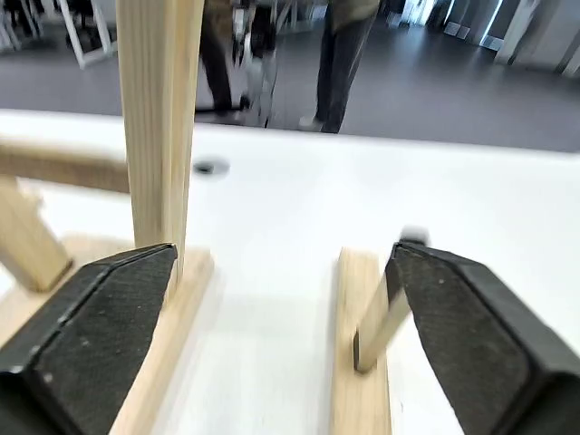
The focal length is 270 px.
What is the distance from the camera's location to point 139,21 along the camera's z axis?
9.4 centimetres

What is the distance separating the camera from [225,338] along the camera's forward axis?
22.2 centimetres

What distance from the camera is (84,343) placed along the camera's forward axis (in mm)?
57

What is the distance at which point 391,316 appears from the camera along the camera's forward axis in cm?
14.9

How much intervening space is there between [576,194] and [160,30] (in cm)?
60.3

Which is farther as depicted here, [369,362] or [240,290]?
[240,290]

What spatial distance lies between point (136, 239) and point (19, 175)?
0.078 meters

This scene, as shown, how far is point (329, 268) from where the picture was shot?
286mm

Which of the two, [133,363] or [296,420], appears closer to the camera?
[133,363]

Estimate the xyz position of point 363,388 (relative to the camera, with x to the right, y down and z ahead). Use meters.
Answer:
(0.054, 0.108, 0.194)

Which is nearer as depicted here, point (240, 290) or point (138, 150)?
point (138, 150)

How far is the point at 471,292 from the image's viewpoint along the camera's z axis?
0.061 m

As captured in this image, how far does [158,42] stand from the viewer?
0.098m

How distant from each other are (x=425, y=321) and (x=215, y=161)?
388 mm

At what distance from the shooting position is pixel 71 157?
0.148 metres

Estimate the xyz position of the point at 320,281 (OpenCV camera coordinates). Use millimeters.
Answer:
(32, 47, 272)

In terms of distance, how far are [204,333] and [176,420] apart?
6.1 cm

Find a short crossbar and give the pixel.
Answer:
[381,318]
